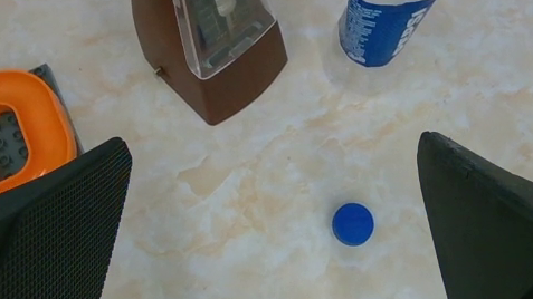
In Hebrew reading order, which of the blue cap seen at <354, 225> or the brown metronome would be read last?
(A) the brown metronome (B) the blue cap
(A)
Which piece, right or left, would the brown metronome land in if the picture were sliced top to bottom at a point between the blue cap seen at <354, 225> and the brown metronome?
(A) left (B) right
(A)
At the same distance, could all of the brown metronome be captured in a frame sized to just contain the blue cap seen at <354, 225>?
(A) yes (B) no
(B)
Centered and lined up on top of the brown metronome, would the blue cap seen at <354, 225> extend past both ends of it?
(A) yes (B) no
(B)
